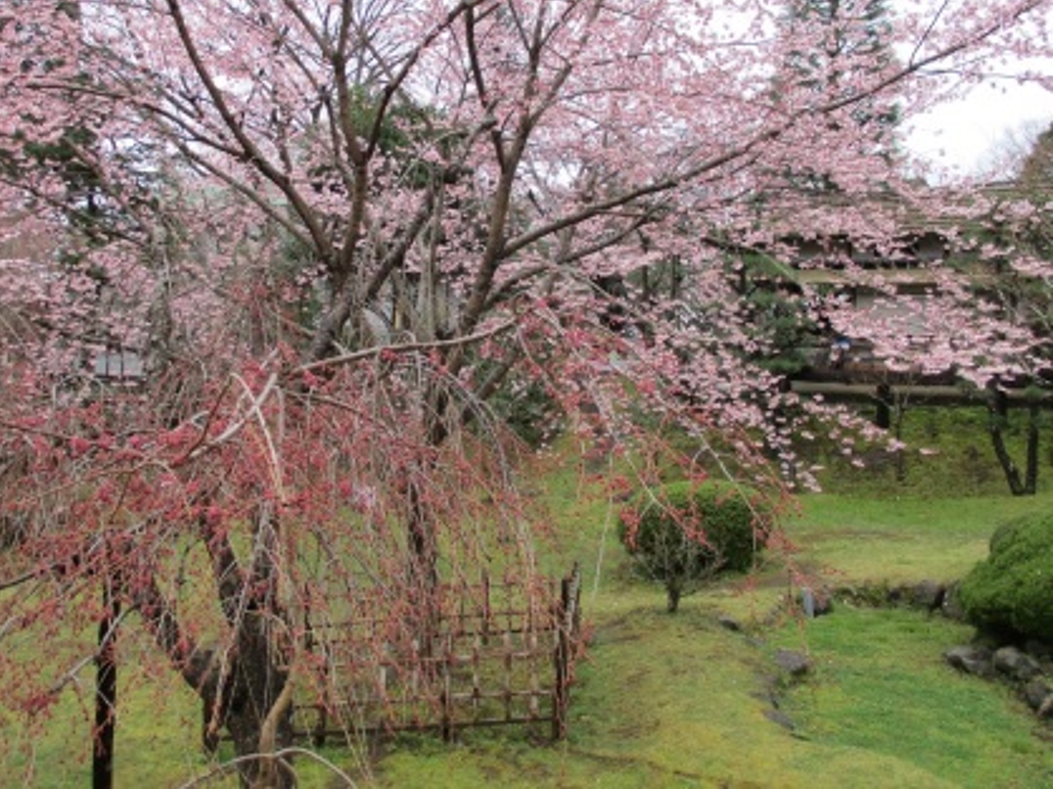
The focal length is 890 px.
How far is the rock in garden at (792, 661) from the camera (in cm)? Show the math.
Edge pixels: (774, 662), (811, 662)
Real size: about 32.2 cm
Apparent size = 811 - 774 = 37 px
Depth = focal length * real size / apparent size = 890 * 32.2 / 37 = 774.5 cm
